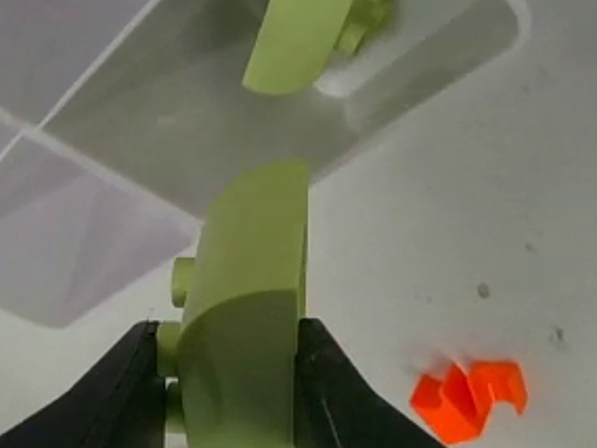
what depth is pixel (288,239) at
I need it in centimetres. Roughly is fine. In this image, the depth of pixel (288,239) is roughly 15 cm.
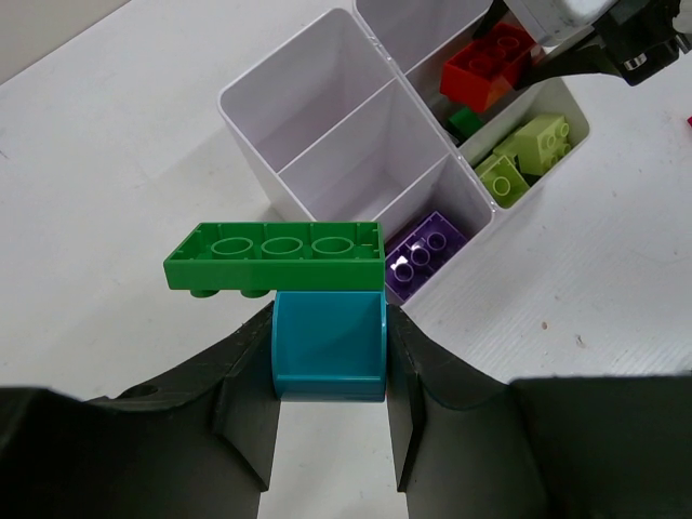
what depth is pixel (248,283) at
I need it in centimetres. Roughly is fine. In this image, the depth of pixel (248,283) is roughly 13 cm.
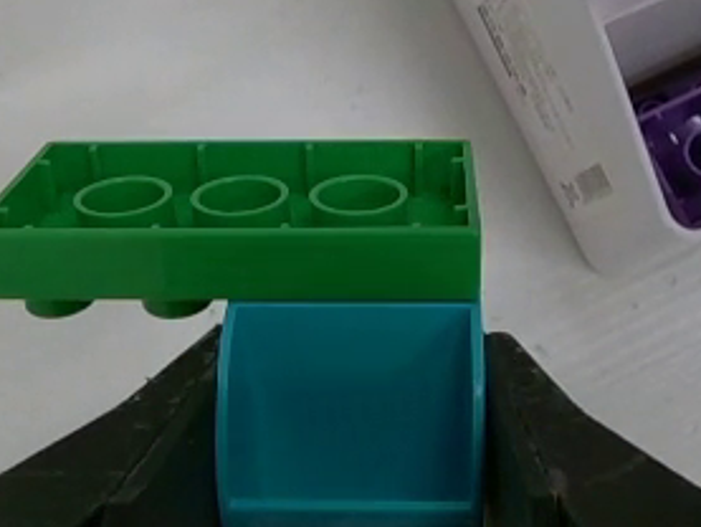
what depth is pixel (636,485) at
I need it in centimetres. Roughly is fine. In this image, the depth of pixel (636,485) is roughly 9 cm.
